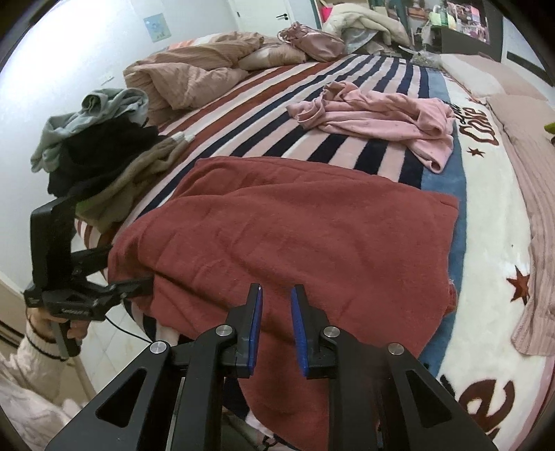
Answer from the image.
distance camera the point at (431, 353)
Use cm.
Somewhere near 11.4 cm.

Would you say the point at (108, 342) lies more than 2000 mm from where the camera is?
nope

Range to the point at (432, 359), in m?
Maybe 0.111 m.

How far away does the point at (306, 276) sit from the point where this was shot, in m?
The point at (306, 276) sits about 0.144 m away.

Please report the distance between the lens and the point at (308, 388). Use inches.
4.3 in from the camera.

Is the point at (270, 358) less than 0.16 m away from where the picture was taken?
yep

